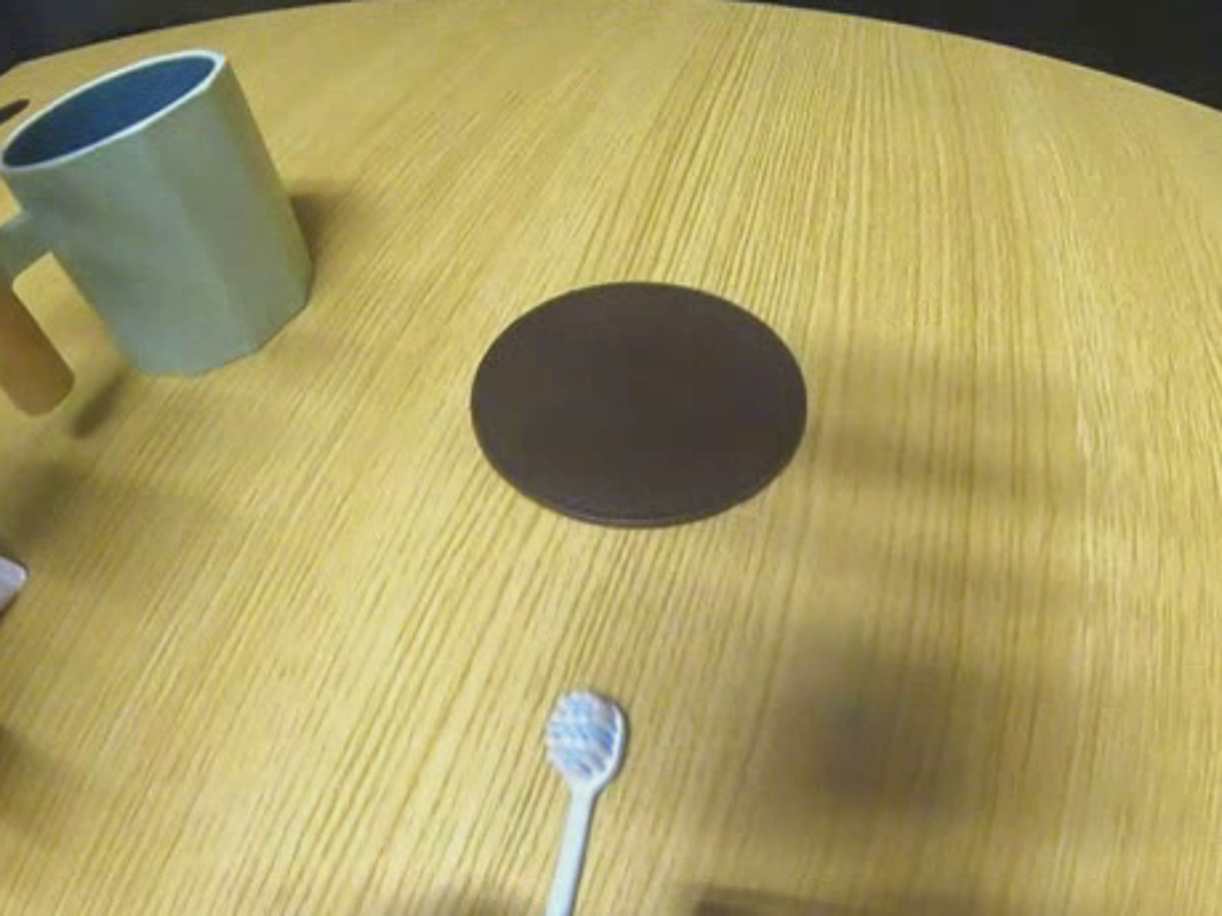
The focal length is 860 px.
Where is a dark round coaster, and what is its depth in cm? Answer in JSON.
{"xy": [634, 382], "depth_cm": 21.9}
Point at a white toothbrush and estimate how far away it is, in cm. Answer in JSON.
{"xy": [587, 728], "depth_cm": 16.8}
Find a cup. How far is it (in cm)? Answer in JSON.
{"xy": [137, 169], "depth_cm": 17.4}
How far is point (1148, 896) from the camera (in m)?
0.135
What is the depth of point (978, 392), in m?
0.211
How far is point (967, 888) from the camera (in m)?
0.145
